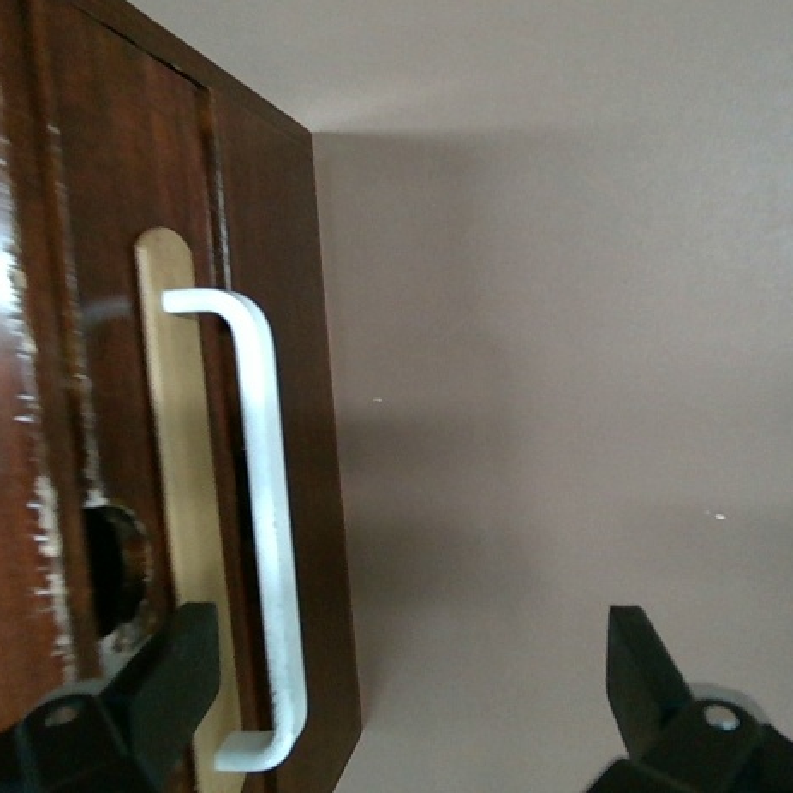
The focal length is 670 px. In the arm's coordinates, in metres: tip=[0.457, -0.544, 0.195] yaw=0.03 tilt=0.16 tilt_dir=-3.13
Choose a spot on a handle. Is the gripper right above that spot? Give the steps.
Handle: at (271, 536)
Where the gripper would land: (496, 471)
Gap right in the picture ≈ -0.056 m
Gap up in the picture ≈ 0.012 m (as if seen from straight overhead; perspective puts the point's pixel below the landing spot)
Picture right, in the arm's axes = (cos(yaw), sin(yaw)) = (cos(0.03), sin(0.03)) = (1.000, 0.030)
Picture up, in the arm's axes = (-sin(yaw), cos(yaw)) = (-0.030, 1.000)
Move = gap right · picture right + gap up · picture up = -0.056 · (1.000, 0.030) + 0.012 · (-0.030, 1.000) = (-0.056, 0.010) m
Target = tip + move = (0.457, -0.544) + (-0.056, 0.010) = (0.401, -0.534) m
Distance to move = √((-0.056)² + 0.010²) = 0.057 m
Lined up (within 0.02 m)? 0.057 ≥ 0.02, so no
